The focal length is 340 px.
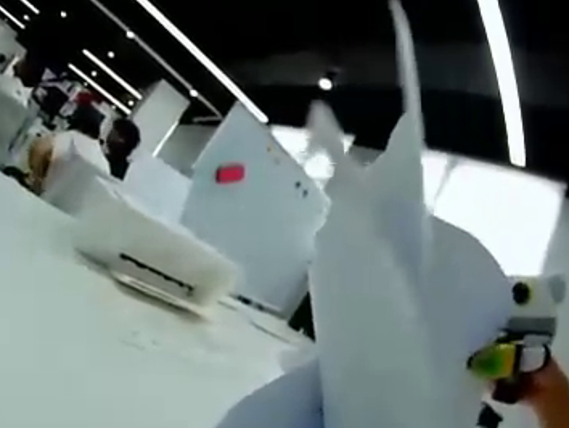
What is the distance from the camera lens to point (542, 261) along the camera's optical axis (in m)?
2.012

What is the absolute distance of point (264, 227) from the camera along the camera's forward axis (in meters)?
1.395

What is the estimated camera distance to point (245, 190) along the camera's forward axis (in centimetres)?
127.4

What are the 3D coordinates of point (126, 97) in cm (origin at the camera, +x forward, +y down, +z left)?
(614.1, -241.6, 327.8)

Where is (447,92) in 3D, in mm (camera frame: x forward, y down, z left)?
(2522, -1067, -1354)

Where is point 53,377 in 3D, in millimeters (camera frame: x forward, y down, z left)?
(232, 141, 219)

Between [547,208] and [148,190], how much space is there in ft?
9.296

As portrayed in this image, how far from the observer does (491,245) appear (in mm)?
2343

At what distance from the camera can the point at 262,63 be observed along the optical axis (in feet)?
12.288

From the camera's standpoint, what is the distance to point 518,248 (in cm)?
218.7

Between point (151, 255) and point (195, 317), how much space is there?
0.173 metres

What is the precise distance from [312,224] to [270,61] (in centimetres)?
272.8

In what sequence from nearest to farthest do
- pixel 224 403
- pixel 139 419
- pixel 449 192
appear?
pixel 139 419
pixel 224 403
pixel 449 192

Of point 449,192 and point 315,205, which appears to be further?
point 449,192

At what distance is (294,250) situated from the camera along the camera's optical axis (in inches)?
61.94

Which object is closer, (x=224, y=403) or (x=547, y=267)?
(x=224, y=403)

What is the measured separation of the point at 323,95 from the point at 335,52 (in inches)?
31.93

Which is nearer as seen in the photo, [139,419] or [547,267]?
[139,419]

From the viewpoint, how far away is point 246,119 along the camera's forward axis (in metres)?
1.190

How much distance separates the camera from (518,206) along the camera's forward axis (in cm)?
235.3

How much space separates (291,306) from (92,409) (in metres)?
1.485

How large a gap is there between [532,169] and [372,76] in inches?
68.05

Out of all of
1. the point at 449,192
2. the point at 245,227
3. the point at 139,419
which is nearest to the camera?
the point at 139,419
